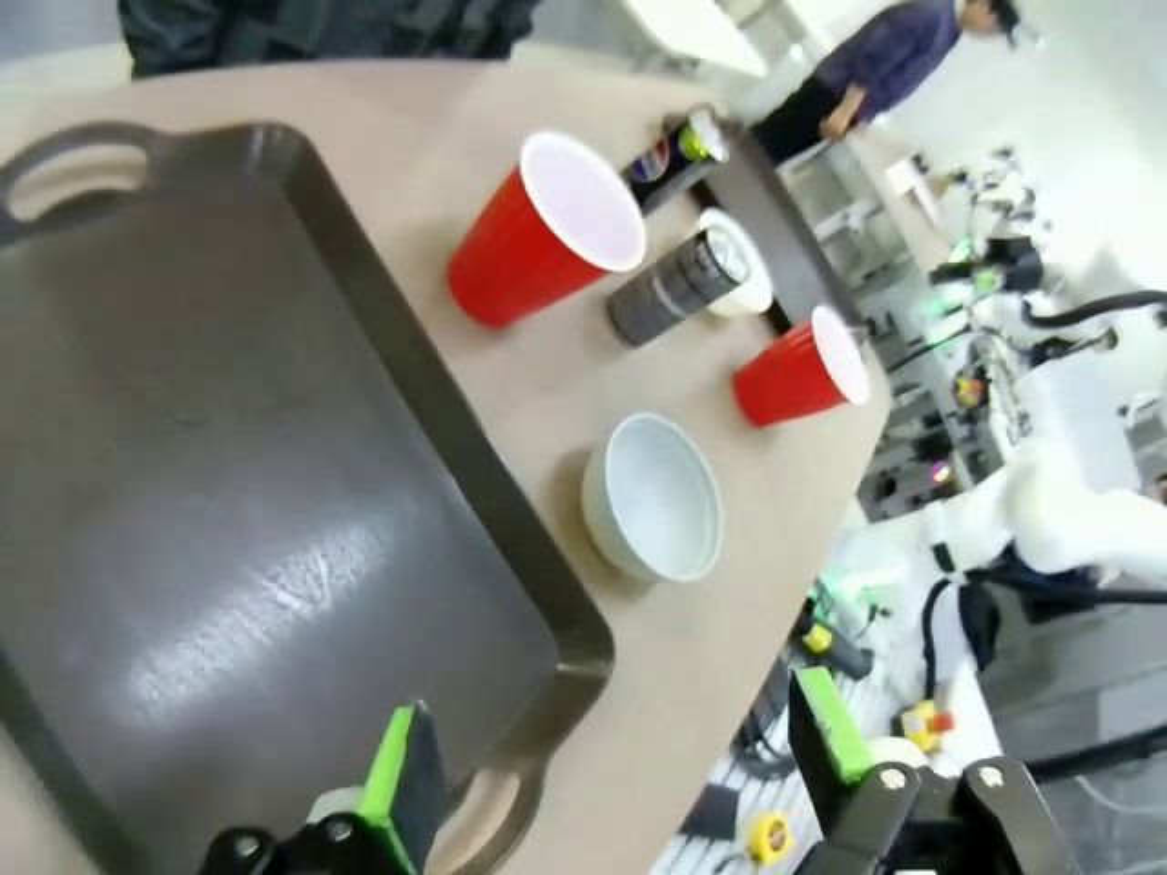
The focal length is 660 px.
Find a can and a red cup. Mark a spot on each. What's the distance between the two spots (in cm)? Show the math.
Can: at (706, 265), depth ≈ 45.1 cm
Red cup: at (544, 256), depth ≈ 35.7 cm
Offset across the image ≈ 11.1 cm
Depth offset = 45.1 - 35.7 = 9.4 cm
Distance = √(offset across the image² + depth offset²) = √(11.1² + 9.4²) = 14.5 cm
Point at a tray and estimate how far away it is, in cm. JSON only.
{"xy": [274, 538], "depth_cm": 27.7}
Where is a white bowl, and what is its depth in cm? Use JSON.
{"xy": [653, 514], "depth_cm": 47.6}
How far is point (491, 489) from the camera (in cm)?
36.0
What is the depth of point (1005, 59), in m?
2.697
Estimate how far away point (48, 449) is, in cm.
21.4
